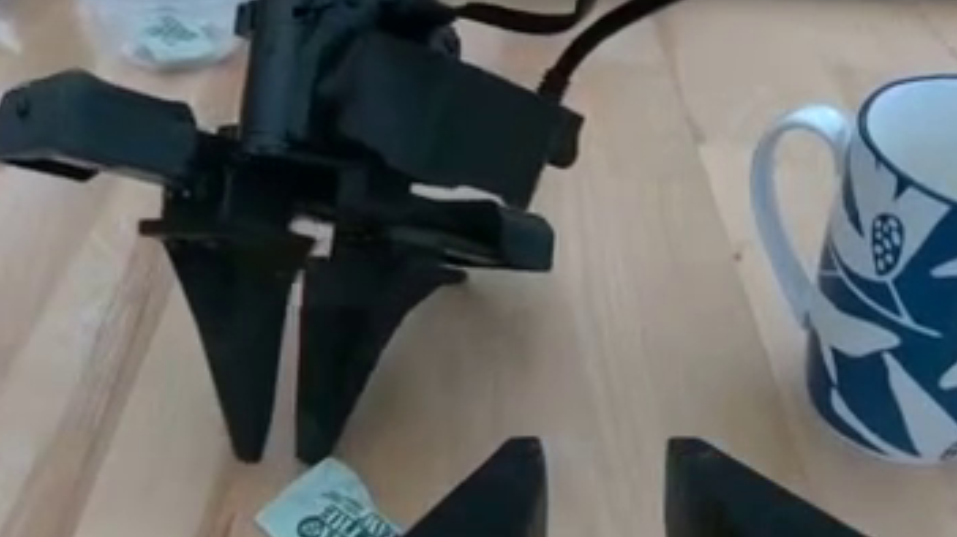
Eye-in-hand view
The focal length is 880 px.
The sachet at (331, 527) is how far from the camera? 27 centimetres
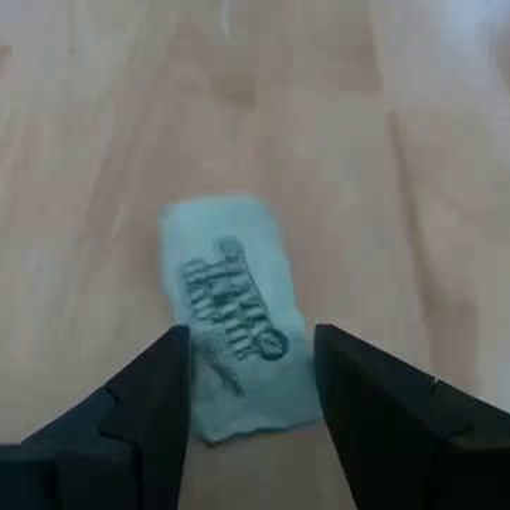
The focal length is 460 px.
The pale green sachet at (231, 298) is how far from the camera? 12 centimetres
